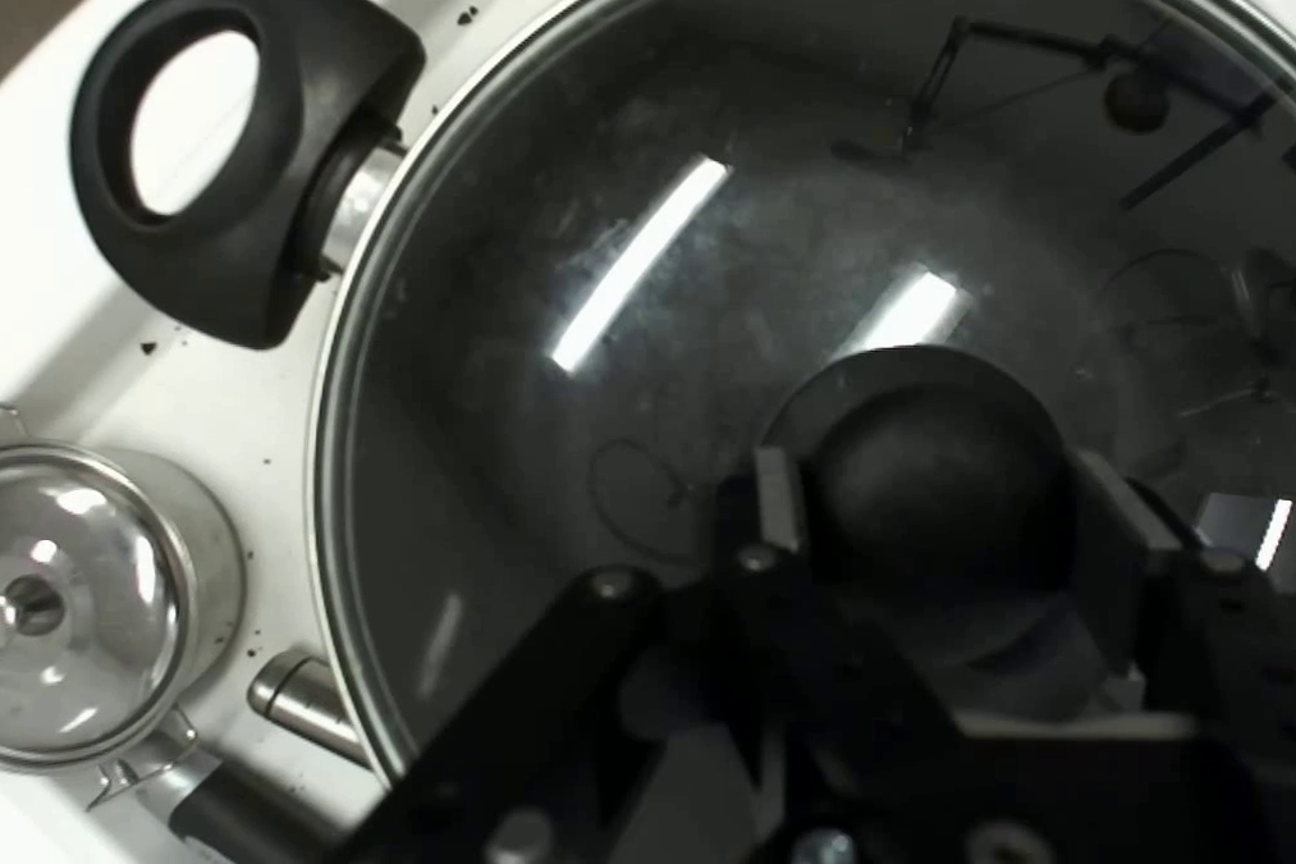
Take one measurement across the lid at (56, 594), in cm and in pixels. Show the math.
Actual size ≈ 9.7 cm
Endpoints: (56, 446), (56, 764)
Apparent size = 764 − 446 = 318 px
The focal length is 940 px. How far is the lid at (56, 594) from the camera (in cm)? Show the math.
Depth = focal length × actual size / apparent size = 940 × 9.7 / 318 = 28.7 cm
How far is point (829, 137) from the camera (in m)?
0.202
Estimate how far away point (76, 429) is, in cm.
31.5
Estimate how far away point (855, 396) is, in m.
0.163
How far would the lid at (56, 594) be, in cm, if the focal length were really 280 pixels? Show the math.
Depth = focal length × actual size / apparent size = 280 × 9.7 / 318 = 8.5 cm
